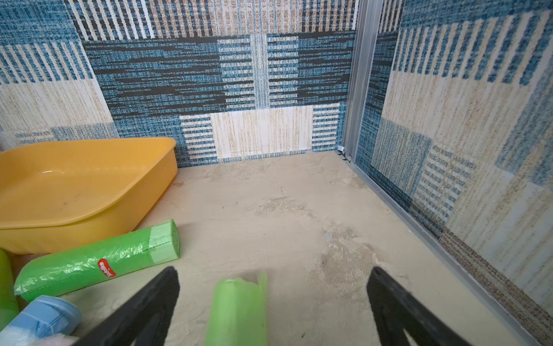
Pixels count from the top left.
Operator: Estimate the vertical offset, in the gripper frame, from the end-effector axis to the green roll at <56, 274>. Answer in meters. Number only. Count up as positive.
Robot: -0.099
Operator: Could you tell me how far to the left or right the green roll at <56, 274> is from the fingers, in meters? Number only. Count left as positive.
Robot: 0.237
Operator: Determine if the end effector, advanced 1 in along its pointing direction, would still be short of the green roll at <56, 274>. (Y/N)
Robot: Y.
